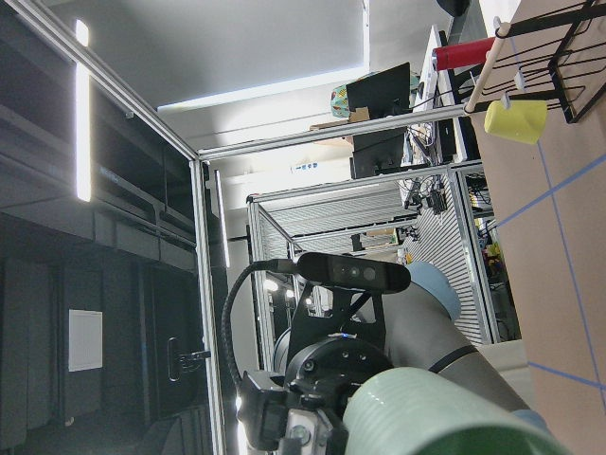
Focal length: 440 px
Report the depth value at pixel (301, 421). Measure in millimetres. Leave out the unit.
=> 221
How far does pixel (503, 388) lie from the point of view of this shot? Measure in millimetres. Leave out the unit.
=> 373
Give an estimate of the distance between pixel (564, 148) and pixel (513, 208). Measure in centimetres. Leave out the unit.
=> 34.5
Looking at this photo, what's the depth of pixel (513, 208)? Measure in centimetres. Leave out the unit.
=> 117.8
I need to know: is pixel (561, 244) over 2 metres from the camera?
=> nope
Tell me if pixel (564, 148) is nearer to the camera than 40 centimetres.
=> nope
